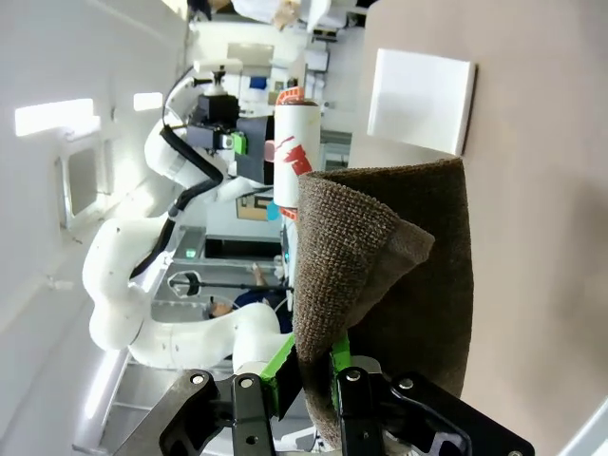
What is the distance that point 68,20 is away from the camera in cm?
178.3

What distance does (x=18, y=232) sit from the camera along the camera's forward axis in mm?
1670

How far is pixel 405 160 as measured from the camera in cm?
50.6

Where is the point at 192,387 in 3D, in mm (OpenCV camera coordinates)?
(-36, 49, 100)

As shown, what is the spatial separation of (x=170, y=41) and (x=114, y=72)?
1823mm

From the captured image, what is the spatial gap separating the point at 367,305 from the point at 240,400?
0.055m

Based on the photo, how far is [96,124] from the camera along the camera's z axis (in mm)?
2600

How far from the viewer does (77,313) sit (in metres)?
2.402

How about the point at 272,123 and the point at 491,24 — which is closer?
the point at 491,24

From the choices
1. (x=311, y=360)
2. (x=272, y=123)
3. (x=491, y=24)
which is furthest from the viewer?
(x=272, y=123)

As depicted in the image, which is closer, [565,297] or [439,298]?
[439,298]

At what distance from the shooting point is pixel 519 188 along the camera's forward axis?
0.847 feet

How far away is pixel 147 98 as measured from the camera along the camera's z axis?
373.2 cm

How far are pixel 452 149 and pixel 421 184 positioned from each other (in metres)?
0.255

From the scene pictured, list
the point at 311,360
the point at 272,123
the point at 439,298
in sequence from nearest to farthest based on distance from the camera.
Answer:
the point at 311,360 < the point at 439,298 < the point at 272,123

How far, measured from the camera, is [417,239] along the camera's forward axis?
0.113 m

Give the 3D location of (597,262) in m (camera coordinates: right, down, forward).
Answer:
(0.196, 0.019, 0.171)

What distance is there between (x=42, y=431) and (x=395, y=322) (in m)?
2.769

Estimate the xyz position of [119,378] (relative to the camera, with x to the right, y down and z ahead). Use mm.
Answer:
(-1856, 1443, 2920)

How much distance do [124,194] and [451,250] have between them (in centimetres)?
385.1

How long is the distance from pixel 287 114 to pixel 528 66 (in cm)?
23.5

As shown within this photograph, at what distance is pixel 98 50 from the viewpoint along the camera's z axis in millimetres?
2361

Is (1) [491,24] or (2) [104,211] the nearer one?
(1) [491,24]
